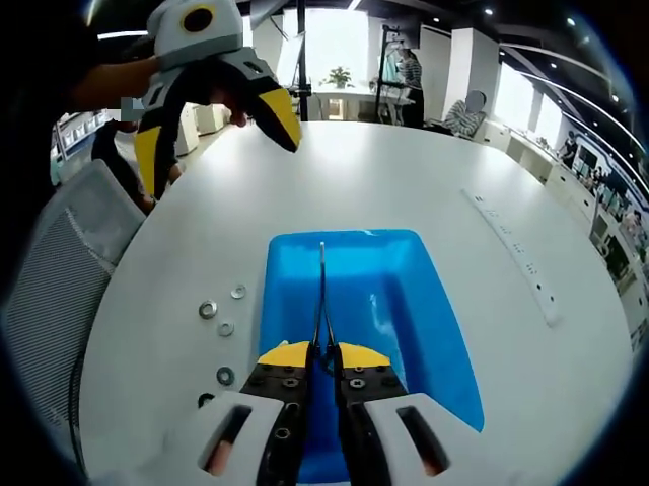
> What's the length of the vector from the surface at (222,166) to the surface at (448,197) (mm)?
440 mm
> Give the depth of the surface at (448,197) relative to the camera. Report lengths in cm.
Approximately 31.6 cm.
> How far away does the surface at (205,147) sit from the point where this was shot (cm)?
It's about 271.1 cm away.
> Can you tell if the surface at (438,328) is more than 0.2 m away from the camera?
No.
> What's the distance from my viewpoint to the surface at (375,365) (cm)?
Its depth is about 8.1 cm.
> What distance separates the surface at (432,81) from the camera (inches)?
It's roughly 109.7 in from the lens.
